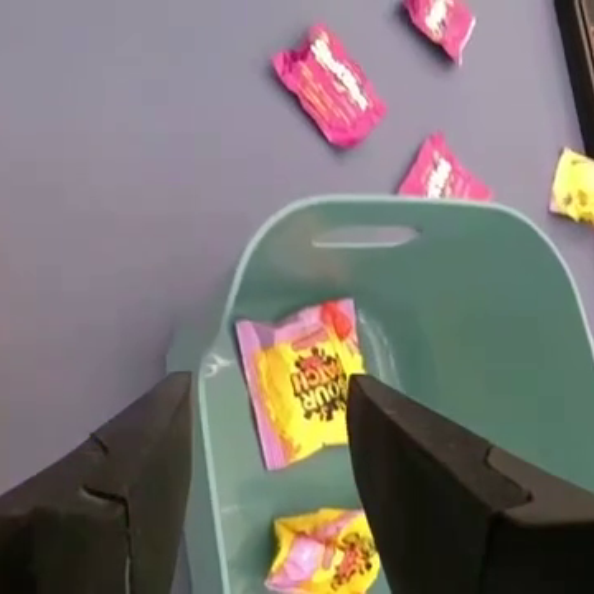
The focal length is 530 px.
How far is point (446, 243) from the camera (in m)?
0.261
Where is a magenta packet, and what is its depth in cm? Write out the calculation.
Position in the image: (317, 73)
Opposite edges: (299, 47), (367, 132)
Span in the image = √((367 - 299)² + (132 - 47)²) = 109 px
Physical span ≈ 7.6 cm
Distance = focal length · physical span / span in the image = 530 · 7.6 / 109 = 37.0 cm
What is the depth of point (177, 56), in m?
0.330
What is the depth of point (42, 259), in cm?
26.7
